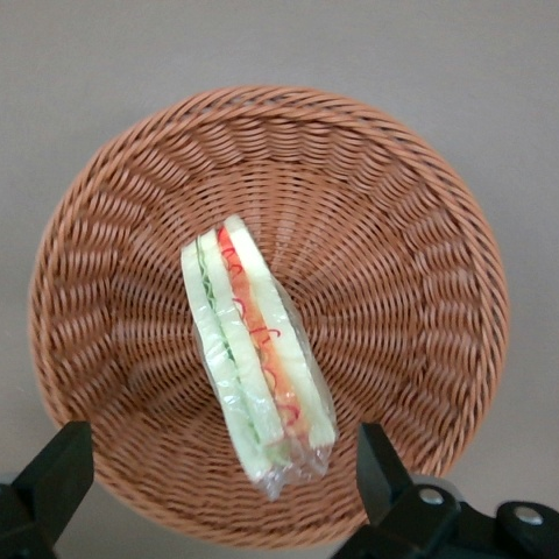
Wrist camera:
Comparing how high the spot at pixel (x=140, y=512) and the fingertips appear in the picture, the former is lower.
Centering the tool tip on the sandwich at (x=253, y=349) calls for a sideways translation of 0.8 cm right.
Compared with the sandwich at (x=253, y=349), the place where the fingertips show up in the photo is lower.
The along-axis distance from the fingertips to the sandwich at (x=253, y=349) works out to 7.9 cm.
